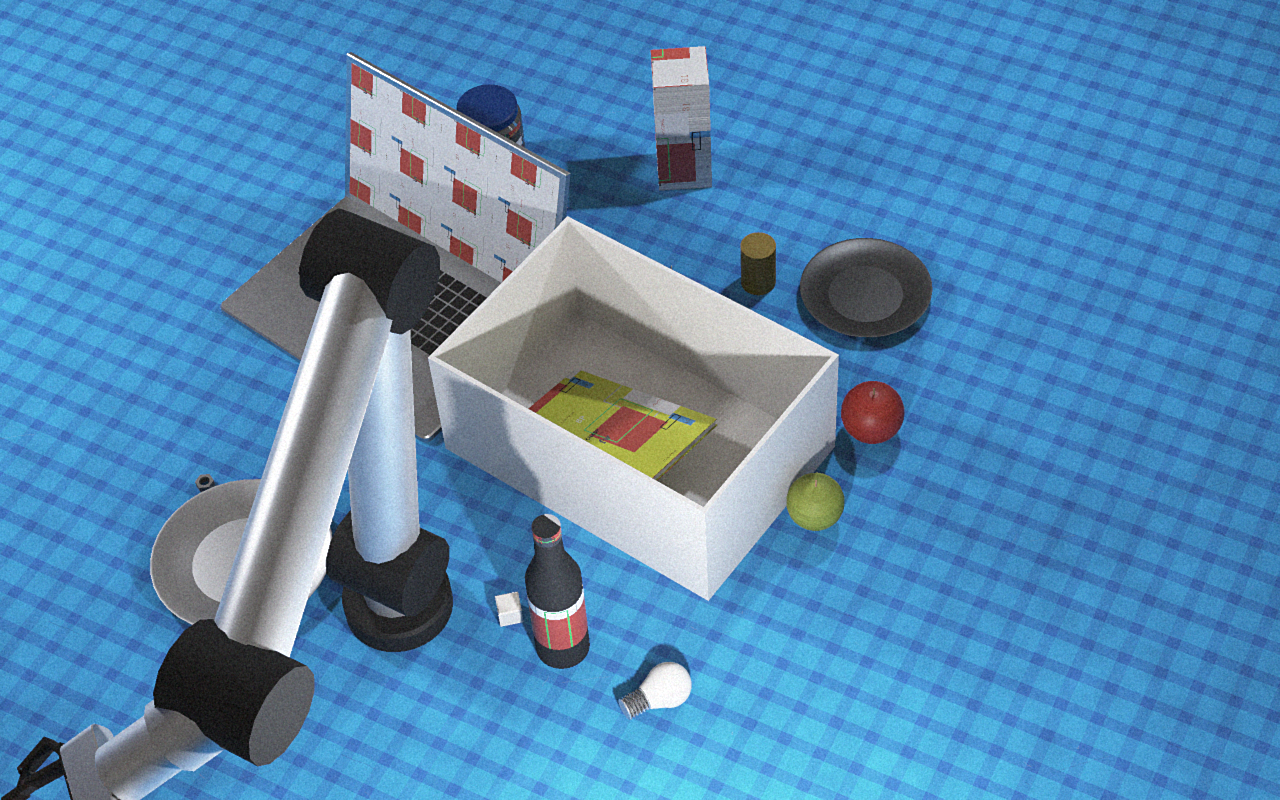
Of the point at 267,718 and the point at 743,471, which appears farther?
the point at 743,471

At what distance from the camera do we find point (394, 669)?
237.5 cm

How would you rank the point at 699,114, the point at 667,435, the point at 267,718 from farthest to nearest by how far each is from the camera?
the point at 699,114 > the point at 667,435 > the point at 267,718

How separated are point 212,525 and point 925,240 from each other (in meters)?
0.95

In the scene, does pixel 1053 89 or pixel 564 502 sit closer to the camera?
pixel 564 502

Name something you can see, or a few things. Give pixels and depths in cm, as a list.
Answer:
- bulb (658, 690): 229.6 cm
- cylinder (758, 263): 263.9 cm

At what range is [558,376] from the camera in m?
2.62

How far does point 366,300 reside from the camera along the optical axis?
2011 millimetres

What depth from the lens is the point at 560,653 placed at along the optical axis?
7.677 feet

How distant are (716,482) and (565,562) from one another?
321 millimetres

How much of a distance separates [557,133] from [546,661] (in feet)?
2.70

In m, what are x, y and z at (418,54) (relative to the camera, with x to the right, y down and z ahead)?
(-0.307, -0.478, 2.985)

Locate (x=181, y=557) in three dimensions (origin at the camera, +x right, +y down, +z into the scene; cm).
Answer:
(-52.5, 18.0, 247.0)

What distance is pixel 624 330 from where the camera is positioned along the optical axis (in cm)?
263.8

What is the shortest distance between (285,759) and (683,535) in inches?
19.29

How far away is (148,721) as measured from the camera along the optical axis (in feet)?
5.98

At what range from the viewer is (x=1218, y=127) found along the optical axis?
2.83 meters

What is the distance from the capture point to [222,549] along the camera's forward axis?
97.64 inches
